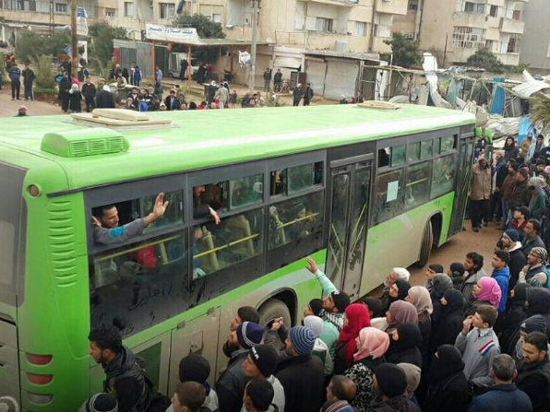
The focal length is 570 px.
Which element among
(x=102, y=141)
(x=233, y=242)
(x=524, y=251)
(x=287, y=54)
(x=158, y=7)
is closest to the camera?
(x=102, y=141)

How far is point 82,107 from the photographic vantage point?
23.0 metres

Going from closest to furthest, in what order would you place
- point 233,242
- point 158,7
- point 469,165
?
1. point 233,242
2. point 469,165
3. point 158,7

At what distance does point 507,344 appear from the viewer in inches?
222

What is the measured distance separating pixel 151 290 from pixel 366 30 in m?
47.5

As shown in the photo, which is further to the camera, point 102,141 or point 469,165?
point 469,165

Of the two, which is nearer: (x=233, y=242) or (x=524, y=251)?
(x=233, y=242)

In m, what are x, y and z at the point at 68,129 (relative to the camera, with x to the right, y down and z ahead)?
(-1.67, -0.62, 4.64)

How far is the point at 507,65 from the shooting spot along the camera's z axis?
5468 cm

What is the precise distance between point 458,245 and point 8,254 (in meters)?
9.93

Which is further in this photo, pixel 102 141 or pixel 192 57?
pixel 192 57

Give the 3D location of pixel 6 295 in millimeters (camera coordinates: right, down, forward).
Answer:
(-1814, 606, 3870)

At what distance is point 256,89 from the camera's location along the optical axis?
38.3 meters

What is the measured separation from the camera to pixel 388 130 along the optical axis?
7.96 metres

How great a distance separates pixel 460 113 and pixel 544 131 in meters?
8.65

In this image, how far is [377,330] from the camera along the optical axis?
4523mm

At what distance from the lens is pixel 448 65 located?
5300 cm

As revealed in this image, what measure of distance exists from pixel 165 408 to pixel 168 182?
5.59 ft

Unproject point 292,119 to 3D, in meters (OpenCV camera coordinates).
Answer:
(0.22, -1.12, 7.39)

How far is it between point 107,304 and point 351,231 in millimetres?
3976

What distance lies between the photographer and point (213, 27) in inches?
1627

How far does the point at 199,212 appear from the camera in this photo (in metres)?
4.87

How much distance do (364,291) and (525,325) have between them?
11.0 ft
